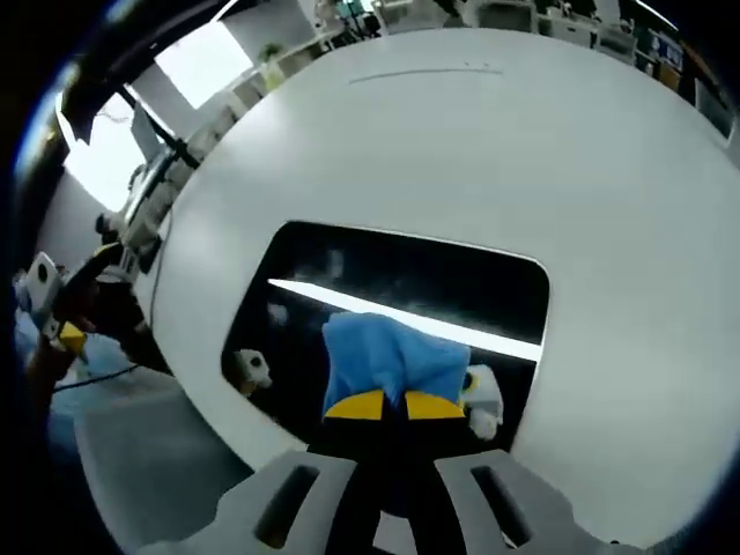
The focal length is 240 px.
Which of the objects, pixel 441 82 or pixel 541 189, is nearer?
pixel 541 189

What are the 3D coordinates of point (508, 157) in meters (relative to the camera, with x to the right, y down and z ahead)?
(0.112, -0.110, 0.174)

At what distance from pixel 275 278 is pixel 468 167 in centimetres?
18.9

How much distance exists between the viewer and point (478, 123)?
20.4 centimetres

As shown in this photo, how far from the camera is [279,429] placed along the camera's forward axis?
0.14 meters

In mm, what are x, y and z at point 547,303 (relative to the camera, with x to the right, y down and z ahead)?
(97, 12, 119)

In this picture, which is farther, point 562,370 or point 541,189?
point 541,189

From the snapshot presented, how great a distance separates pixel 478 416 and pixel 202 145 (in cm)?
488.8

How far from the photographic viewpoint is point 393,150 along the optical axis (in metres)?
0.22

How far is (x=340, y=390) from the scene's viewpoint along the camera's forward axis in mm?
115

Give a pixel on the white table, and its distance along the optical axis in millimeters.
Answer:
(486, 139), 191 millimeters

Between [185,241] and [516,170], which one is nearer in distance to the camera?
[516,170]

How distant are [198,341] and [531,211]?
335mm

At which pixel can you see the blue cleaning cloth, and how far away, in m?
[391,357], 0.110 m

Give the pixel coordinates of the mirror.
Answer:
(463, 288)

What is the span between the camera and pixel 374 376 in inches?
4.23

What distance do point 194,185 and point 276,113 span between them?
0.884 feet

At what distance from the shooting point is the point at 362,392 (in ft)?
0.35

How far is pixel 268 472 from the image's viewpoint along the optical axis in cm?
4.6

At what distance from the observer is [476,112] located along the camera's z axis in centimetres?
21.3
